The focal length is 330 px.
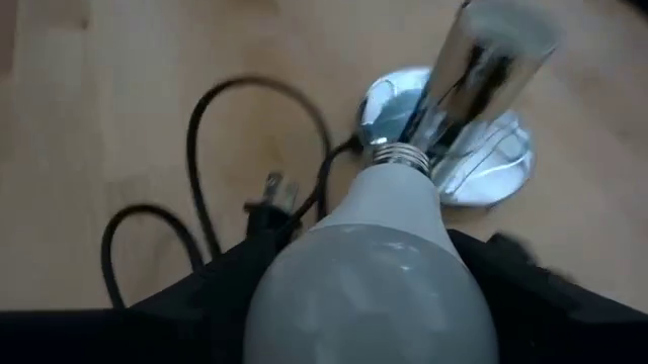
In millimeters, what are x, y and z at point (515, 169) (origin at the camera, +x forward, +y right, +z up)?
(184, 107, 8)

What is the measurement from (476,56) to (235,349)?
134 millimetres

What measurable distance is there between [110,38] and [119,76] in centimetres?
3.9

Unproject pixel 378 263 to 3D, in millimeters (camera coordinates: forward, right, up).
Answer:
(65, 10, -16)

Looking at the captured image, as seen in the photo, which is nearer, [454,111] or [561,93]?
[454,111]

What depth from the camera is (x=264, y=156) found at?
0.182 m

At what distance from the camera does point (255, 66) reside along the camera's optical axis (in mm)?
220

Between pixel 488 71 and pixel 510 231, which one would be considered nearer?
pixel 488 71

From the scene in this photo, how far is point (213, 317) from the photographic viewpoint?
0.061 meters

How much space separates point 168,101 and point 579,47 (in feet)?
1.084

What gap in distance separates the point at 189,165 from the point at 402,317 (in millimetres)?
146

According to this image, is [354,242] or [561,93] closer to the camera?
[354,242]

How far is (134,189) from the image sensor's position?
0.162 m

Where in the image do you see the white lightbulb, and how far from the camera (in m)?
(375,273), 0.064 m

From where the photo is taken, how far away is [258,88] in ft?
0.688

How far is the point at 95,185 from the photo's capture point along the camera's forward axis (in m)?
0.161

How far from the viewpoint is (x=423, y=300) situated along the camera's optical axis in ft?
0.204

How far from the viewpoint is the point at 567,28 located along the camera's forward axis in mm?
294
